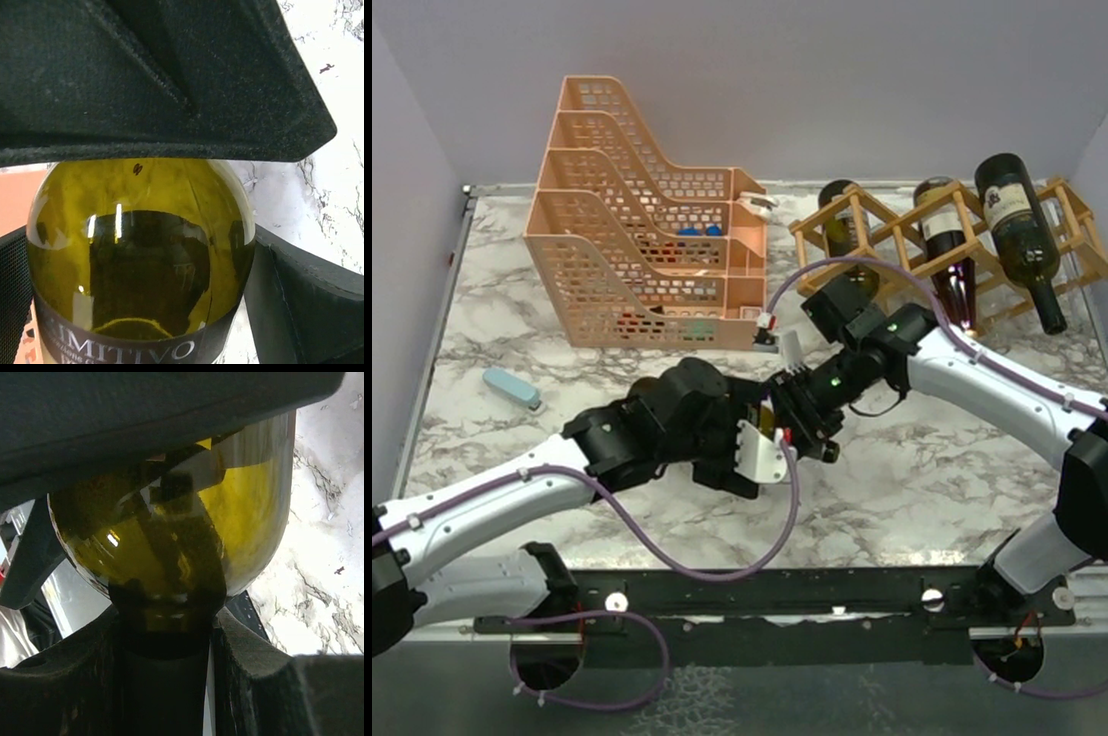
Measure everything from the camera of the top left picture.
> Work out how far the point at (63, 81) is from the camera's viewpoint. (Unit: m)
Roughly 0.060 m
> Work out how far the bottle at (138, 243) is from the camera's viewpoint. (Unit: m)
Roughly 0.082 m
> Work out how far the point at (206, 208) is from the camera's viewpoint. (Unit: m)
Roughly 0.088 m
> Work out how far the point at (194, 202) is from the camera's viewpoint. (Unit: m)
Roughly 0.087 m
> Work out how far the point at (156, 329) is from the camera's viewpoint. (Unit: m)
Roughly 0.085 m
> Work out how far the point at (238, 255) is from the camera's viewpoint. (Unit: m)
Roughly 0.095 m
